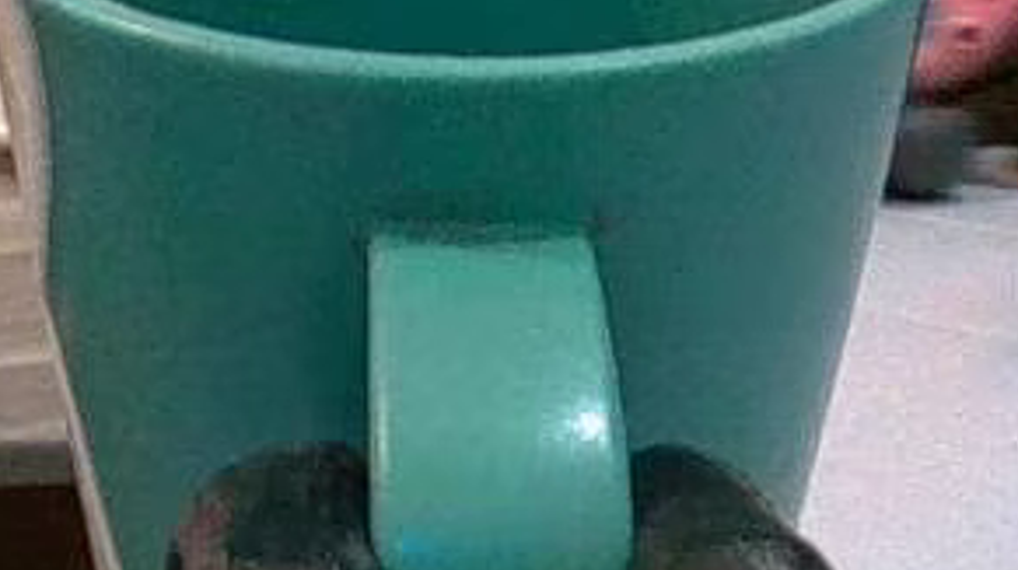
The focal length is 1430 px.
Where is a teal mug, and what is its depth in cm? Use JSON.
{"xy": [453, 120], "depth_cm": 8.9}
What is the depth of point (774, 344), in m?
0.114
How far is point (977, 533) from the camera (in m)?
0.325
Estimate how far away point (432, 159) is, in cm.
9.1
